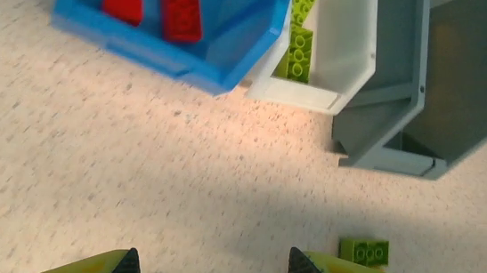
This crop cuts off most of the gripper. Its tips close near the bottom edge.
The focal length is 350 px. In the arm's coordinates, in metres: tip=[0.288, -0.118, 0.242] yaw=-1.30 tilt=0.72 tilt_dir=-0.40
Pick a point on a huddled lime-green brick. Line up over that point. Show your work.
Huddled lime-green brick: pixel (369, 252)
Where the gripper would land: (88, 196)
Gap right in the picture ~ 0.327 m
Gap up in the picture ~ -0.079 m
Picture right, in the arm's axes = (cos(yaw), sin(yaw)) = (cos(-1.30), sin(-1.30)) = (0.267, -0.964)
Picture up, in the arm's axes = (-sin(yaw), cos(yaw)) = (0.964, 0.267)
Move = gap right * picture right + gap up * picture up = 0.327 * (0.267, -0.964) + (-0.079) * (0.964, 0.267) = (0.011, -0.336) m
Target = tip + move = (0.288, -0.118) + (0.011, -0.336) = (0.299, -0.454) m
Distance to move = sqrt(0.011**2 + (-0.336)**2) = 0.336 m
Lined up already (within 0.02 m)? 0.336 >= 0.02, so no
